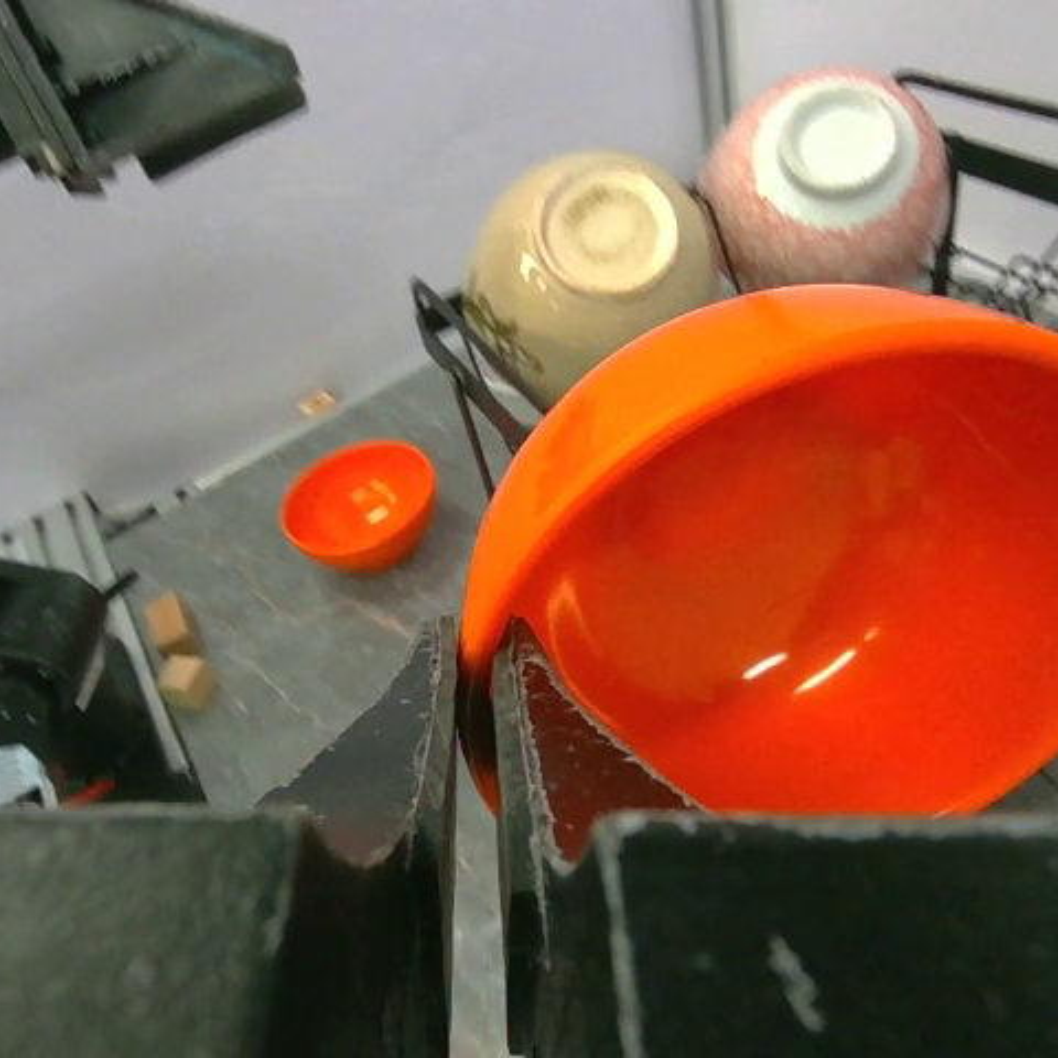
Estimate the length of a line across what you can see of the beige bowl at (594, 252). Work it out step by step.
True size ≈ 10.3 cm
Opposite edges: (476, 329), (687, 193)
Size in the image = √((687 - 476)² + (329 - 193)²) = 251 px
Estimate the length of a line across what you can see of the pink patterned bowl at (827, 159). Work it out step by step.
True size ≈ 10.5 cm
Opposite edges: (701, 180), (946, 176)
Size in the image = √((946 - 701)² + (180 - 176)²) = 245 px
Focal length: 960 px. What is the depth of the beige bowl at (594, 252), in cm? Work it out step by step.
Distance = focal length · true size / size in the image = 960 · 10.3 / 251 = 39.4 cm
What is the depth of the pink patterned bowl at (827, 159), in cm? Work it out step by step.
Distance = focal length · true size / size in the image = 960 · 10.5 / 245 = 41.1 cm
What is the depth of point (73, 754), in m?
0.573
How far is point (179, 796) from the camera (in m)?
0.587
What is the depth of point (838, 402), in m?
0.166
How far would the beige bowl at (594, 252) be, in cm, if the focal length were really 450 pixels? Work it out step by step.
Distance = focal length · true size / size in the image = 450 · 10.3 / 251 = 18.5 cm
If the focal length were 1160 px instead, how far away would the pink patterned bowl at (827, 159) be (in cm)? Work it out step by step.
Distance = focal length · true size / size in the image = 1160 · 10.5 / 245 = 49.7 cm
